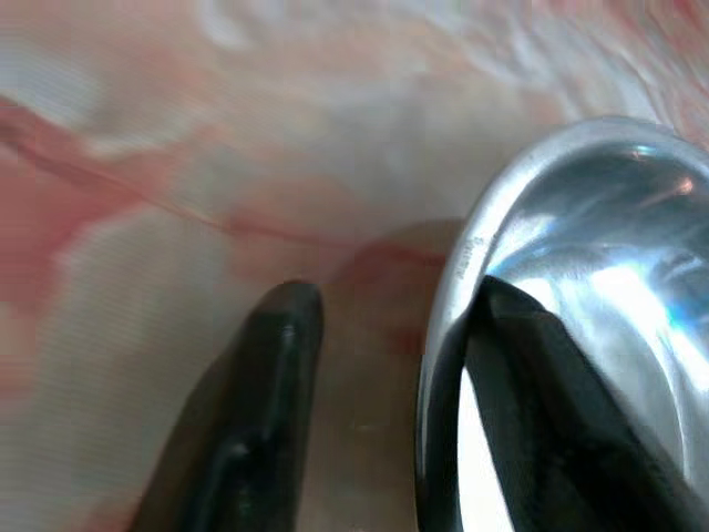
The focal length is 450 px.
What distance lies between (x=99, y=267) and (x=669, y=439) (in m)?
0.192

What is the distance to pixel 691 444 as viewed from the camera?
160 mm

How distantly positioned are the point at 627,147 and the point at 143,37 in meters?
0.136

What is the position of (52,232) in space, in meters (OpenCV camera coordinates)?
(-0.070, -0.008, 0.102)

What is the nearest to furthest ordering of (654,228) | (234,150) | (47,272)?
1. (47,272)
2. (234,150)
3. (654,228)

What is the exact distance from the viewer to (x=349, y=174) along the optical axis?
142 mm

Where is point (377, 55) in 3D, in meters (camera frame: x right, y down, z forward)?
(0.008, -0.078, 0.164)

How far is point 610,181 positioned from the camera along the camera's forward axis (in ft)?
0.421

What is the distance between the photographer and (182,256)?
0.370ft

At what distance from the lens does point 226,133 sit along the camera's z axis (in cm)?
12.8

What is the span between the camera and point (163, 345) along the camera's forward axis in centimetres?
10.4

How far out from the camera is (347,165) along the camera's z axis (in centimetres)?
14.2

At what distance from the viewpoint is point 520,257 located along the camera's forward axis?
0.147 m

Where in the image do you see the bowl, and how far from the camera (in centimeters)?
(598, 254), 15.9 centimeters

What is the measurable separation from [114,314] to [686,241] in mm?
175

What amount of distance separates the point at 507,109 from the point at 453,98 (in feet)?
0.093

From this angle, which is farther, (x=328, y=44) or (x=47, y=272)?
(x=328, y=44)
